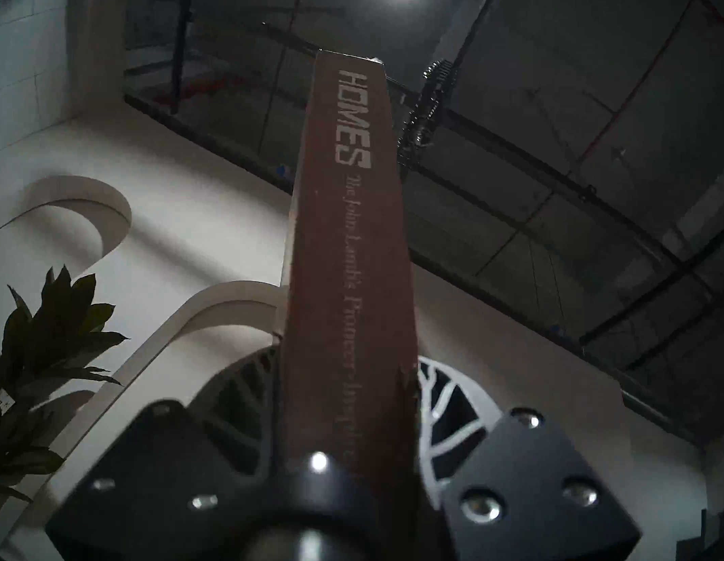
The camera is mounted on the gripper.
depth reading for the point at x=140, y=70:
3.17 m.
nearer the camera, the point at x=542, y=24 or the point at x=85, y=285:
The point at x=85, y=285.
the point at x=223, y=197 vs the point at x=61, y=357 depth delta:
1.09 m.
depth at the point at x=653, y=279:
3.63 m.
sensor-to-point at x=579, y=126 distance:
3.14 m.
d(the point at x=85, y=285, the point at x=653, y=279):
5.21 m.
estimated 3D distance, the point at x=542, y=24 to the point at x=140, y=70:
4.32 m.
